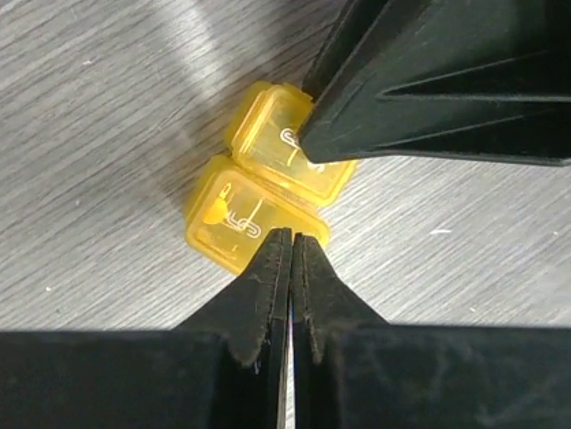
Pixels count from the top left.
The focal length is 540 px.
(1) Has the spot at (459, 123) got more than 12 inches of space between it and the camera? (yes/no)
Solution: no
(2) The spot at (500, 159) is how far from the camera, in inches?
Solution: The camera is separated from the spot at (500, 159) by 5.5 inches.
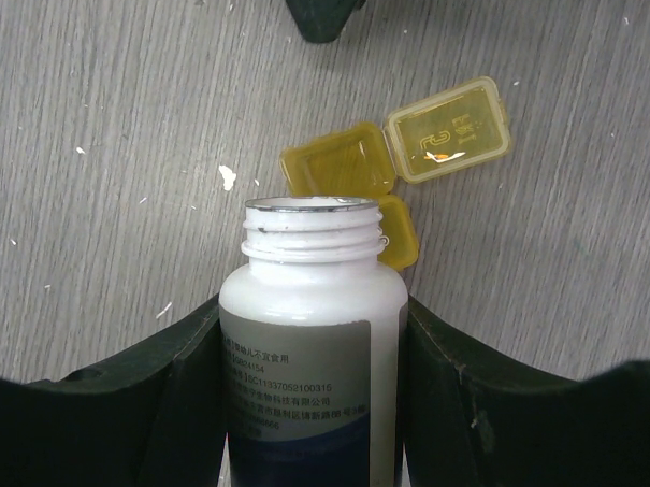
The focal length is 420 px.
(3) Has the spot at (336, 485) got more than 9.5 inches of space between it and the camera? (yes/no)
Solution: no
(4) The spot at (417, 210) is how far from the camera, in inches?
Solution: The camera is separated from the spot at (417, 210) by 7.3 inches.
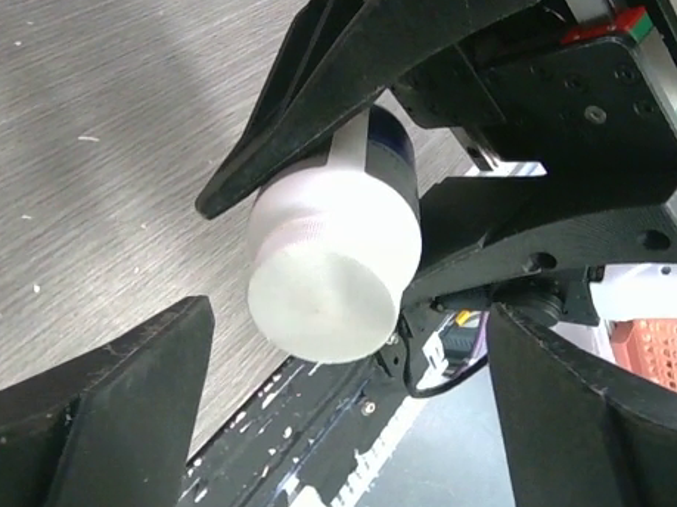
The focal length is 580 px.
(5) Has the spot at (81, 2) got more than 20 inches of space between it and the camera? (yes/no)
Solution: no
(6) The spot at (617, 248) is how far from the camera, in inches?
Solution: The camera is separated from the spot at (617, 248) by 5.8 inches.
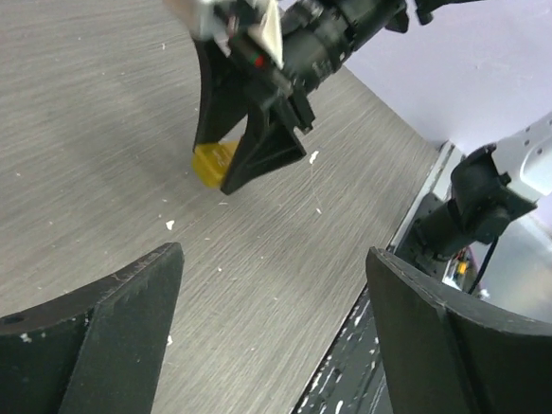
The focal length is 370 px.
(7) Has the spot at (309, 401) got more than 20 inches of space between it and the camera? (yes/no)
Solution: no
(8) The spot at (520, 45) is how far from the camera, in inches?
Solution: The camera is separated from the spot at (520, 45) by 23.7 inches.
